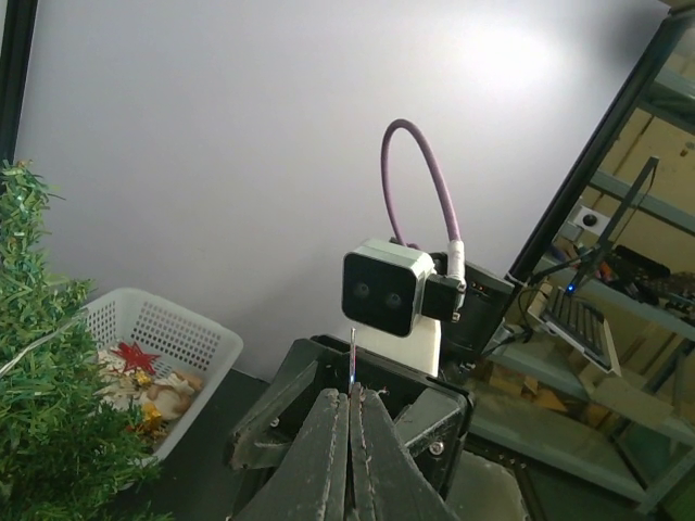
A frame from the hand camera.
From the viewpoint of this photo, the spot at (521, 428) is 2.837 m away.
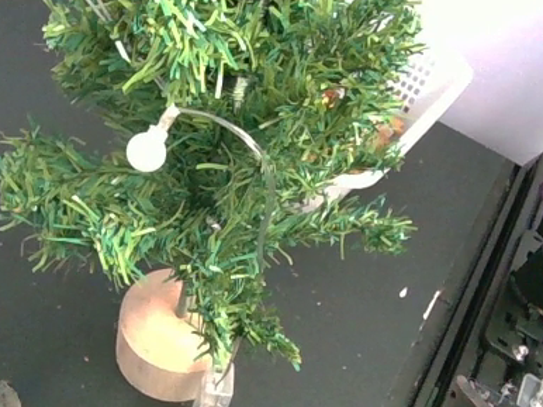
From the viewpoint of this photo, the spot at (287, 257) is 0.533 m away.
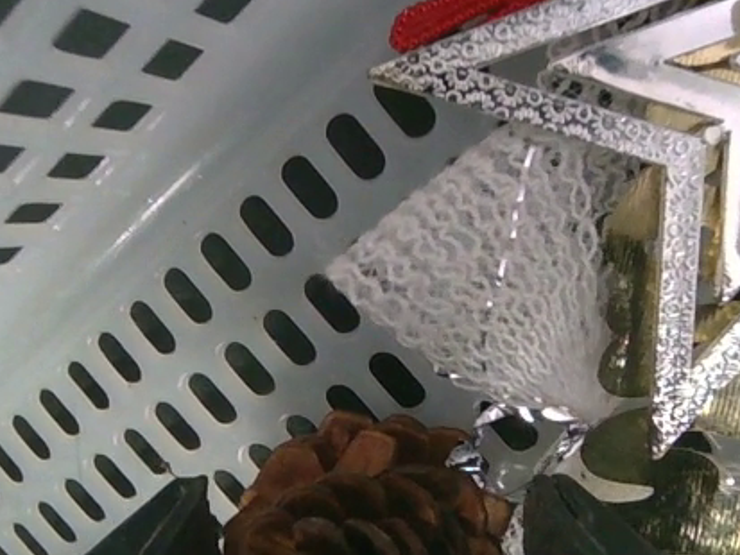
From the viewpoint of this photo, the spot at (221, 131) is 0.103 m away.
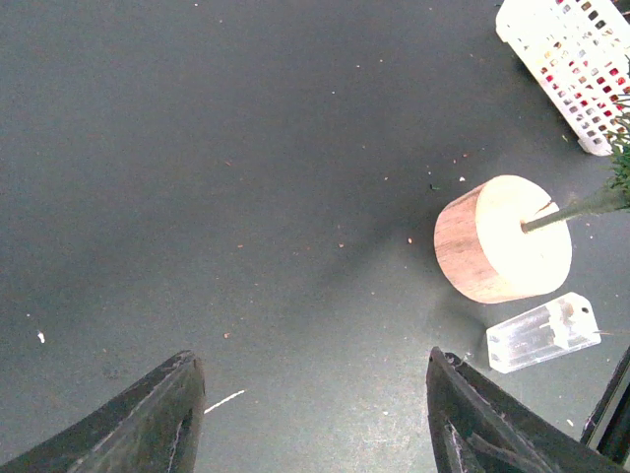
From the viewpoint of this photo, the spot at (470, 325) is 0.309 m away.
